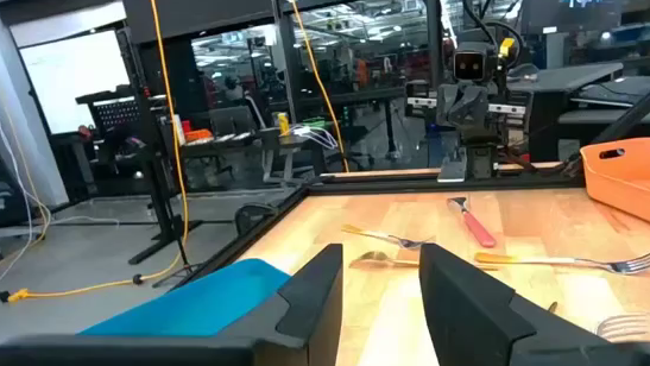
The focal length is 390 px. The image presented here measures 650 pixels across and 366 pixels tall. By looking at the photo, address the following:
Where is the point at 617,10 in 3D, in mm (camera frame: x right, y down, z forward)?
(902, -534, 1140)

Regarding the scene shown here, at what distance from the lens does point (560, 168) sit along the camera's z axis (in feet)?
2.270

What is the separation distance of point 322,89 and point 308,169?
0.703 m

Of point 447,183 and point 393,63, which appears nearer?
point 447,183

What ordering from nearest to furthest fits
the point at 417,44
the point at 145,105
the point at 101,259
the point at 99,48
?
the point at 145,105
the point at 101,259
the point at 417,44
the point at 99,48

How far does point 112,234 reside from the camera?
11.422ft

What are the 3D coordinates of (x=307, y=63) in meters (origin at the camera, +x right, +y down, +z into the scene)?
(-0.157, -1.089, 3.547)

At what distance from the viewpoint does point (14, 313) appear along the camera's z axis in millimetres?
2364

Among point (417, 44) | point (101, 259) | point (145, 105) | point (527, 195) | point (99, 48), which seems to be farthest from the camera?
point (99, 48)

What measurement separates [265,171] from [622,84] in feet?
8.568

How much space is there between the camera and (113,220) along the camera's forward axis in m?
3.817

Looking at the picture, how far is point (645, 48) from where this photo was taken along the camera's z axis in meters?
3.129

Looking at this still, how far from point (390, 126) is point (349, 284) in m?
3.153

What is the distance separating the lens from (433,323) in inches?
3.56

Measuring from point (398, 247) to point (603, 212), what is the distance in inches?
12.22

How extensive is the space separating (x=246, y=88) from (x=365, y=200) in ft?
10.396

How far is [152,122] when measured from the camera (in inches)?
90.03

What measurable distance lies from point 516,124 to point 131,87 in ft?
7.222

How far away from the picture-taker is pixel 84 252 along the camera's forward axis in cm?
315.2

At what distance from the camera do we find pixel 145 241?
10.430 feet

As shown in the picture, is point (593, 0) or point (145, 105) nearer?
point (593, 0)

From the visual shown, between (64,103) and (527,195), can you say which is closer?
(527,195)

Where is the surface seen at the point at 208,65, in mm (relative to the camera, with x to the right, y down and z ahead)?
(-1088, -1098, 3688)
